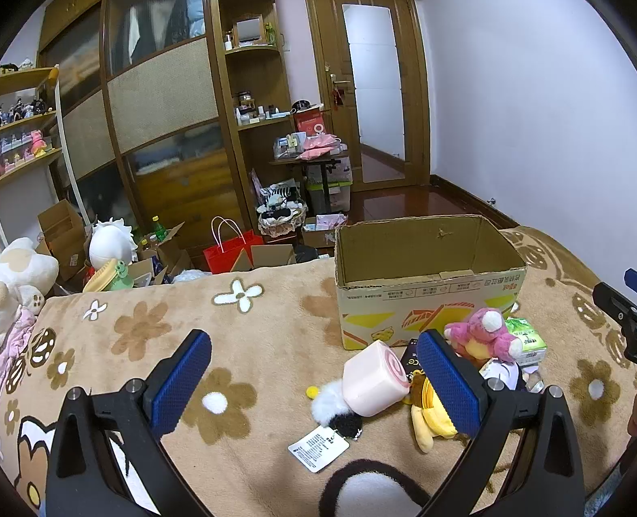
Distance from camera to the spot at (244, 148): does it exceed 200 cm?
Nope

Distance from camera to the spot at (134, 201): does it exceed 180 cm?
Nope

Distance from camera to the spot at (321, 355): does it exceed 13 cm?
Yep

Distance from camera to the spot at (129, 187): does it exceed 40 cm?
Yep

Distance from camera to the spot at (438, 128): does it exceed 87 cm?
Yep

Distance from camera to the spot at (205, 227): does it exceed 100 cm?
Yep

